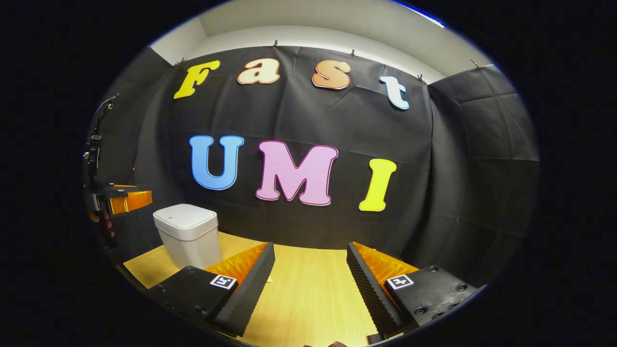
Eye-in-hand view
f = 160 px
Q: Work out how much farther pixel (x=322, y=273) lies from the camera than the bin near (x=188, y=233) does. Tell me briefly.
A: Around 30.8 cm, I think.
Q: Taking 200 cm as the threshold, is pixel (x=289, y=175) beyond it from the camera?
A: nope
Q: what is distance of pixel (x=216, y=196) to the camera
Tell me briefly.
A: I'd say 72.7 cm.
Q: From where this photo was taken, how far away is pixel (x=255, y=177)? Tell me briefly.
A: About 77.2 cm from the camera.
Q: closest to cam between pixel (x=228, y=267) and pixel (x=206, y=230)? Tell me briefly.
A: Pixel (x=228, y=267), it seems.
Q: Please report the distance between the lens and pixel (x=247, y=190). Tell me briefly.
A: It's 77.7 cm away.
